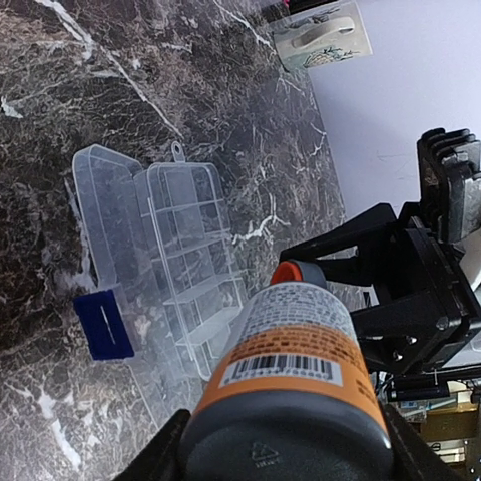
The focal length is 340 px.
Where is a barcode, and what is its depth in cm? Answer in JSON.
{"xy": [269, 365], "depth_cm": 7.6}
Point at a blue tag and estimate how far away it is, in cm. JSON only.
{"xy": [97, 308], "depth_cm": 10.6}
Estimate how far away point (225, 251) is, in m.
0.237
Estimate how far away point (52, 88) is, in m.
0.129
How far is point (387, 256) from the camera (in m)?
0.227
